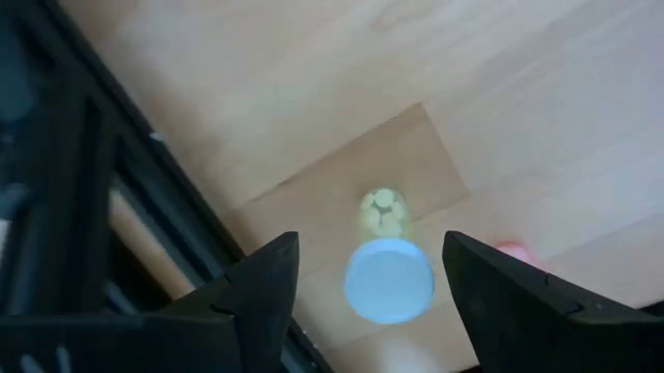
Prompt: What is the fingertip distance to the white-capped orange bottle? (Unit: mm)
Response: 18

